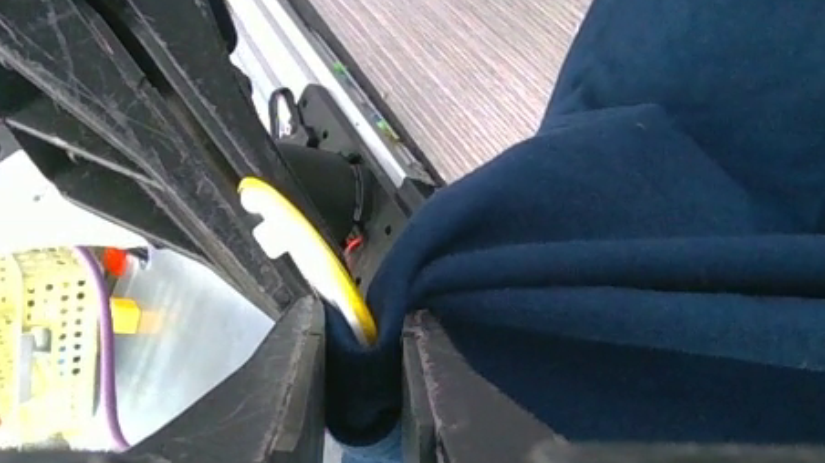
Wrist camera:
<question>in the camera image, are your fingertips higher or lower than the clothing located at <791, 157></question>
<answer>lower</answer>
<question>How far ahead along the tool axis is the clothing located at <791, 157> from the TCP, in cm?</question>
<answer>11.3 centimeters</answer>
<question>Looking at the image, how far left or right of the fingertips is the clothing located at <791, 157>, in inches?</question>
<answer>right by 5.7 inches</answer>
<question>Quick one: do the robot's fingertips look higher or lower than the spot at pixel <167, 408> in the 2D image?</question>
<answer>higher</answer>
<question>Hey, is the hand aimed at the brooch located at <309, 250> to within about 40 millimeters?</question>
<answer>yes</answer>
